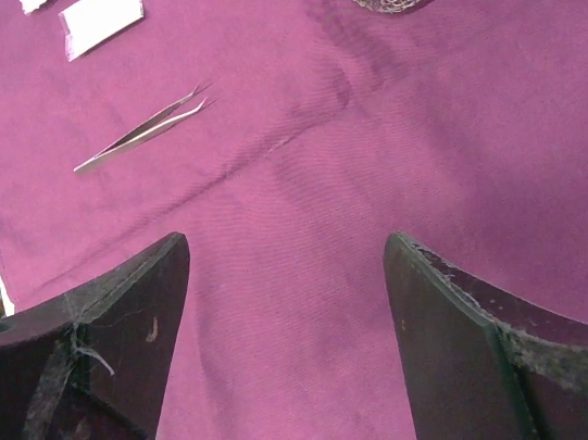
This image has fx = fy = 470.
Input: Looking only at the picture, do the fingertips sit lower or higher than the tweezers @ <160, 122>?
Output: lower
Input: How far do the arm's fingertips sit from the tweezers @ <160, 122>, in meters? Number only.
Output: 0.214
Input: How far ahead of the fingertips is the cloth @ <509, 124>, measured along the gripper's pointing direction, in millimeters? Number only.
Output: 106
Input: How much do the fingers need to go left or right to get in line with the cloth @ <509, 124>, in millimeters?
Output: right: 120
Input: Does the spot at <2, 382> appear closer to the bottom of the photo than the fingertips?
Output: yes
